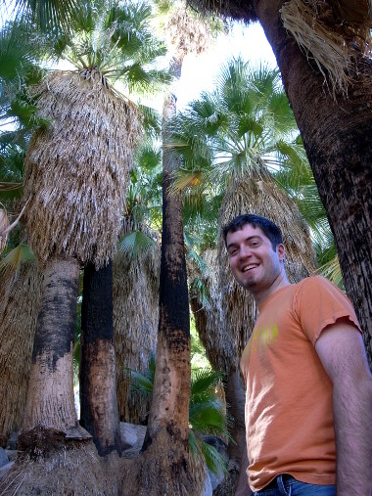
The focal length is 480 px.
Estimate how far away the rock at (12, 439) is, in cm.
864.1
